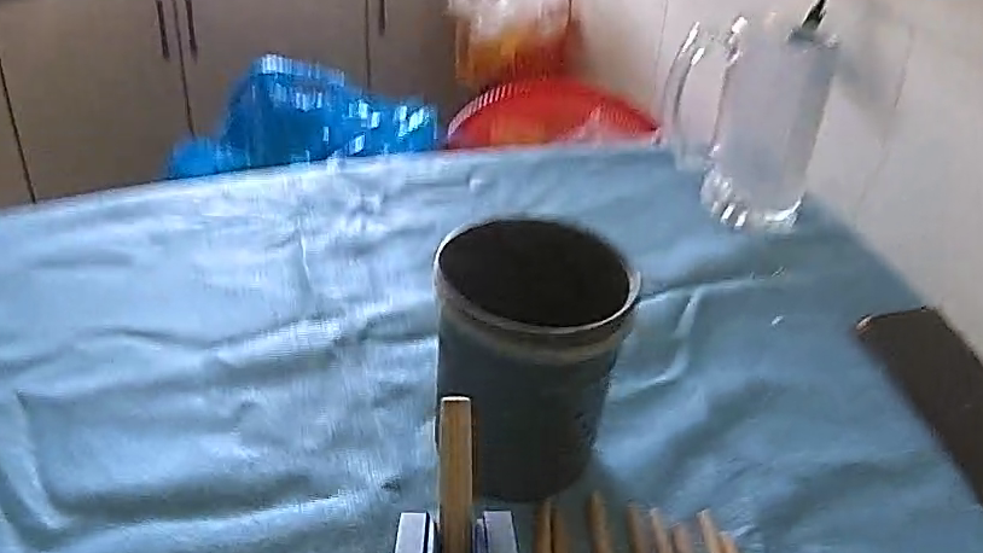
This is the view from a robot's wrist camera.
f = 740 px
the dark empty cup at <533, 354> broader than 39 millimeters Yes.
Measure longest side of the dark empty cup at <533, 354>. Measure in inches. Around 5.0 inches, longest side.
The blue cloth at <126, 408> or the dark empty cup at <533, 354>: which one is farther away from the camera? The blue cloth sits farther back.
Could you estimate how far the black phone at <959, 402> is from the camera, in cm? The depth is 37.4 centimeters.
